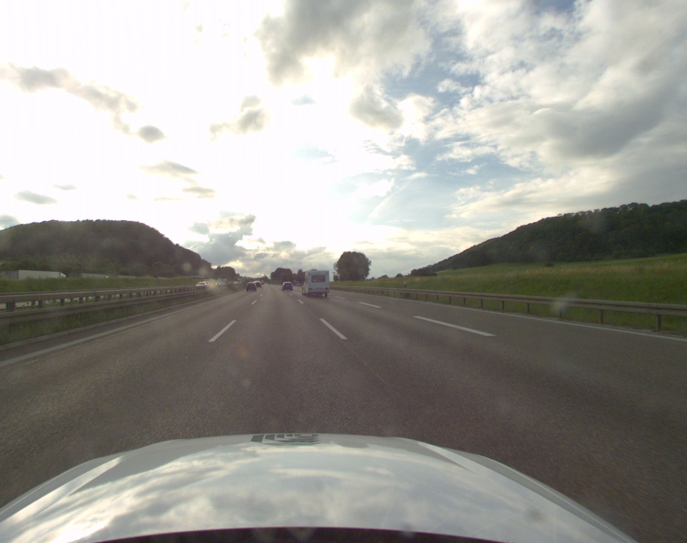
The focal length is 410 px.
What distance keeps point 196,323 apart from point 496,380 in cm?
1118

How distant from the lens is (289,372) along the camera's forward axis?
6746 mm

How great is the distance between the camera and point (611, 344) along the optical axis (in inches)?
395

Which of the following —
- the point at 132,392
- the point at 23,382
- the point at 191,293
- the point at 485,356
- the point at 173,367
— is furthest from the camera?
the point at 191,293

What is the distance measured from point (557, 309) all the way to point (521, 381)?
1283cm

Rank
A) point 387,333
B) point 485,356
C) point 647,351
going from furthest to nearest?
point 387,333
point 647,351
point 485,356

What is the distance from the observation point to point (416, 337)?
10.9 meters

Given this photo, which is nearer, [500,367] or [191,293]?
[500,367]

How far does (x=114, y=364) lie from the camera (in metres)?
7.17

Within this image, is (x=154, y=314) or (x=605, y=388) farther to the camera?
(x=154, y=314)

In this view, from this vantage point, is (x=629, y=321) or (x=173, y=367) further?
(x=629, y=321)

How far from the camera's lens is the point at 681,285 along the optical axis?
20.0 m

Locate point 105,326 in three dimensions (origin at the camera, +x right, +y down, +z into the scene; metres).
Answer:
(-8.65, 1.95, 13.70)

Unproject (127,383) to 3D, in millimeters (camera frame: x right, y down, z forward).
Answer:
(-3296, 1676, 5766)

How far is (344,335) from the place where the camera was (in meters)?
11.3

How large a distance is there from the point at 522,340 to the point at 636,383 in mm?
4112

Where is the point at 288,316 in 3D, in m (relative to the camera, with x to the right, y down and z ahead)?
(-2.51, 1.90, 17.71)

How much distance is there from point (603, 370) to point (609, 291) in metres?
18.4

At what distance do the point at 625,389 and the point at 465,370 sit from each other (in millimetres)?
2002

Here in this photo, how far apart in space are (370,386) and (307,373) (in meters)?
1.17

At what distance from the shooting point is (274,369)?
22.5 feet

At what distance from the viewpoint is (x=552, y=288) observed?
90.7 ft

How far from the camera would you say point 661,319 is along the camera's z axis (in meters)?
13.1
